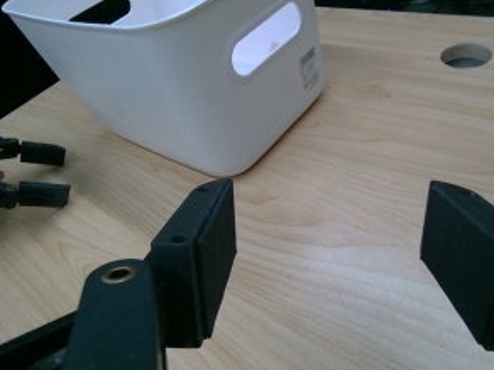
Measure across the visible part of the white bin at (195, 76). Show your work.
Actual size ~ 25.2 cm
Edges: (66, 83), (322, 83)
Apparent size = 322 - 66 = 256 px
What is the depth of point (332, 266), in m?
0.253
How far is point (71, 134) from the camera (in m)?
0.454
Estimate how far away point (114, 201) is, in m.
0.349
